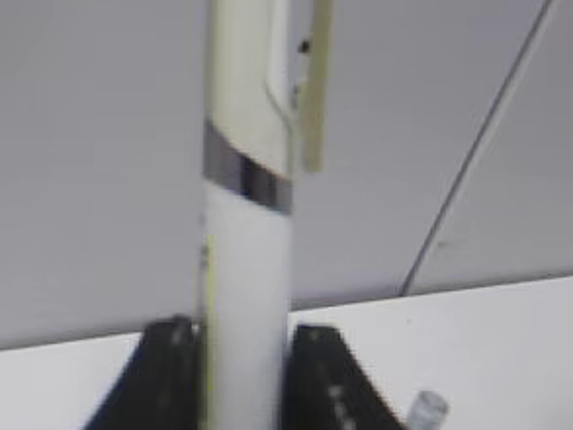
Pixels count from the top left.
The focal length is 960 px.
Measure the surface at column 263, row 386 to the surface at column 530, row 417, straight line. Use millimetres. 284 millimetres.
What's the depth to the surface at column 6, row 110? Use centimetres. 26.1 centimetres.
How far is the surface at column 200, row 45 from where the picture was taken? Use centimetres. 27.4 centimetres.
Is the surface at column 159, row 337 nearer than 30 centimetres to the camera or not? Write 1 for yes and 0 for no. 1
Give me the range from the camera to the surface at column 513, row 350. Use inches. 15.7 inches.
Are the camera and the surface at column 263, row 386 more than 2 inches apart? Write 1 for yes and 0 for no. 1
